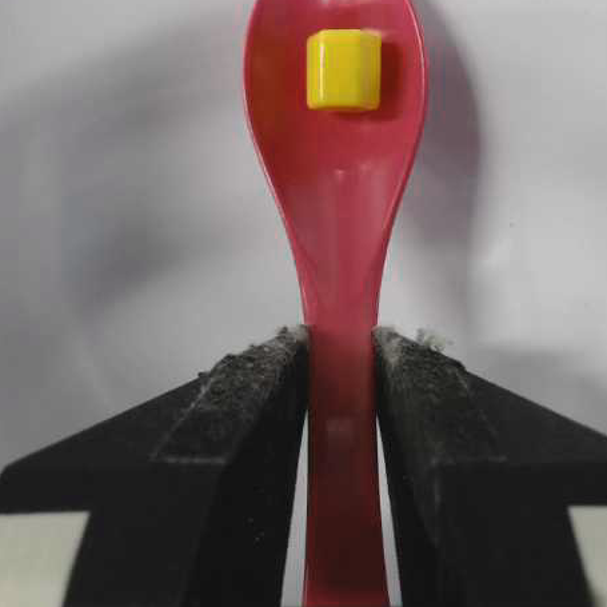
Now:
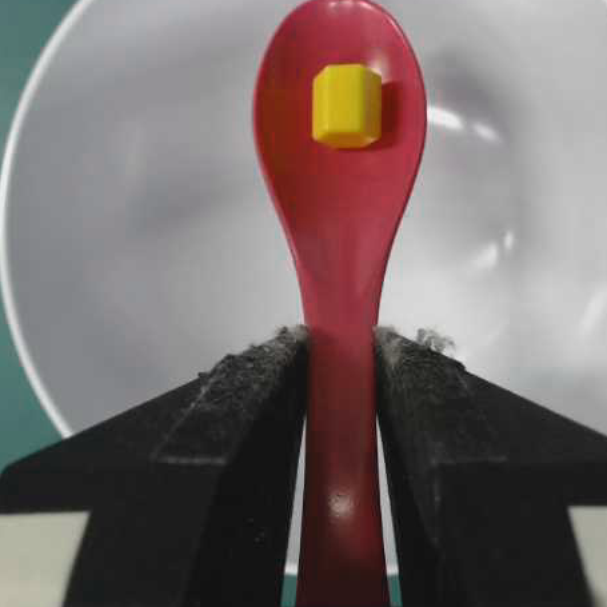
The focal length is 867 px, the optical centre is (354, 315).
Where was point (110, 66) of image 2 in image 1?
[23, 42]
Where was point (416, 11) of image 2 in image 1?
out of view
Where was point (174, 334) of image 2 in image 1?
[127, 354]
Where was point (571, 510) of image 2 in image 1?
on the gripper
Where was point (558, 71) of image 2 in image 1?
[568, 25]
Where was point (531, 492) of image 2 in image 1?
on the gripper
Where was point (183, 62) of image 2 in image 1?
[116, 33]
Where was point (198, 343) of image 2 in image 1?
[156, 363]
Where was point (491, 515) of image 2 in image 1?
on the gripper
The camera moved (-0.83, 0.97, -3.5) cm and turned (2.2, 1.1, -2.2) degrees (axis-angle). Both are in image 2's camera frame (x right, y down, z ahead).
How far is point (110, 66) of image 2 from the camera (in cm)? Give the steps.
Match in image 1: (23, 42)
Lens distortion: small
With the camera's turn undone = (23, 42) rotated by (-2.2, -1.1, 2.2) degrees = (18, 64)
Shift in x = 18 - 110 = -92 px
Pixels from centre = 18 - 354 = -336 px
Depth = (focal length · move right - pixels from centre · move ahead) / shift = (867 · (-0.83) - (-336) · (-3.5)) / (-92) = (-719.61 - 1176) / (-92) = -1895.61 / (-92) = 20.6 cm
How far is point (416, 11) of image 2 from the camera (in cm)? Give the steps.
Match in image 1: out of view, so can't triangulate
Estimated depth ≈ 21.5 cm
